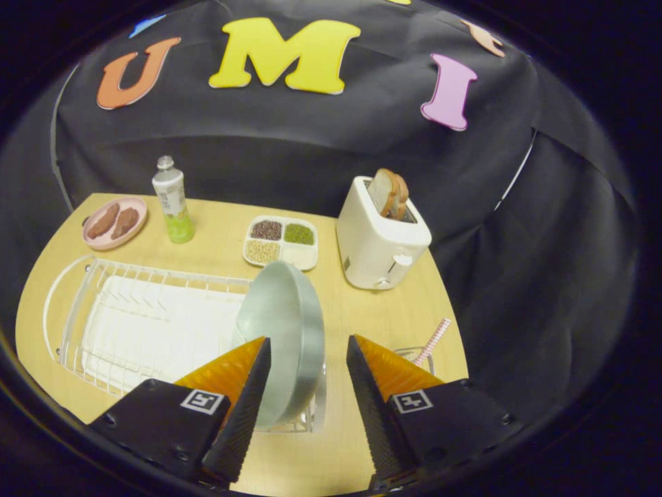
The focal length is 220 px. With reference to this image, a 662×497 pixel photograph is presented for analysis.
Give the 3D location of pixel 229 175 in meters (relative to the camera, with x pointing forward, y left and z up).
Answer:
(0.563, 0.287, 0.245)

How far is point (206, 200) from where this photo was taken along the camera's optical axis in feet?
1.894

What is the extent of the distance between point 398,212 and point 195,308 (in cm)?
42.4

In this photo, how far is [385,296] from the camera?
0.479 metres

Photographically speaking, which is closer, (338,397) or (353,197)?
(338,397)

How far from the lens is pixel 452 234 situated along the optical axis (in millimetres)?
811

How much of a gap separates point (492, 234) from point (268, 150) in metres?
0.862

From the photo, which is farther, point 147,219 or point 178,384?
point 147,219

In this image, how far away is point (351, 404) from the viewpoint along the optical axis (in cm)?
28.0

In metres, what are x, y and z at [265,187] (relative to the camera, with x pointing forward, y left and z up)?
(0.610, 0.188, 0.207)

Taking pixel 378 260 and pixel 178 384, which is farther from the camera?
pixel 378 260

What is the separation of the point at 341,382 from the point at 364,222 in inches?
12.96

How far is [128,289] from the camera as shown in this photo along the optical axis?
11.46 inches

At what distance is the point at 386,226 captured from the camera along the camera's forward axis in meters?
0.377

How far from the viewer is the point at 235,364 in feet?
0.312

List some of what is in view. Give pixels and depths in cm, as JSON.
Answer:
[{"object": "dish rack", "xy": [140, 324], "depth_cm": 25.3}, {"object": "wooden table", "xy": [209, 228], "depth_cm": 49.3}]

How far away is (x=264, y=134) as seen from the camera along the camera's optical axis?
1.602 feet

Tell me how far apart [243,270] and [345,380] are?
31.1 cm
